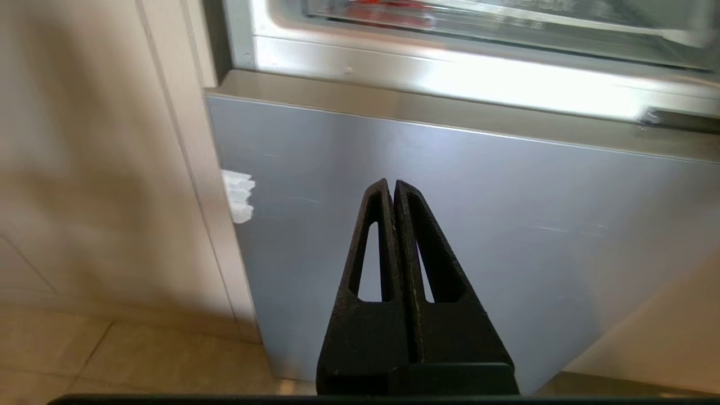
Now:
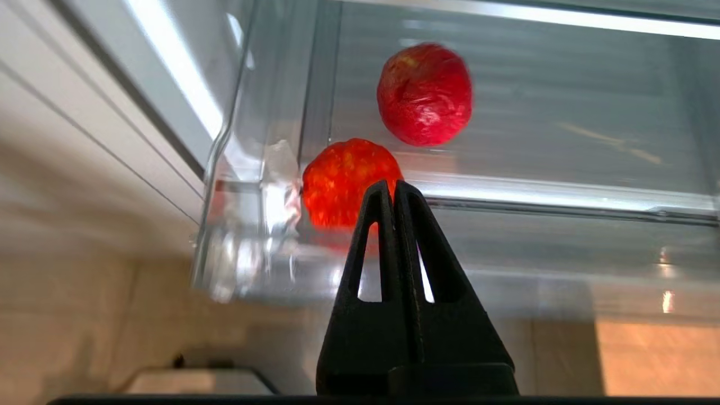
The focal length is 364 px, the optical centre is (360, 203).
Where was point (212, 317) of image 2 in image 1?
[178, 387]
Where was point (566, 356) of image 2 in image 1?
out of view
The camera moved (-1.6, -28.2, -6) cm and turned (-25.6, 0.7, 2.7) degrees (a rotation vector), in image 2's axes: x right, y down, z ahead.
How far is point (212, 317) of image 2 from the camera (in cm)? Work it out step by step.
In image 1: (178, 387)
Lens distortion: small
Without the rotation = (178, 387) rotated by (25.6, -0.7, -2.7) degrees = (197, 219)
Disparity in y = 219 − 317 = -98 px
Pixels from centre = 219 − 203 = 16 px
Depth = (focal length × move down − pixels from centre × move ahead) / disparity = (364 × (-28.2) − 16 × (-6)) / (-98) = (-10264.8 − (-96)) / (-98) = -10168.8 / (-98) = 103.8 cm
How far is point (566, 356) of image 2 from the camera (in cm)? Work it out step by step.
In image 1: out of view, so can't triangulate
Estimated depth ≈ 103.4 cm
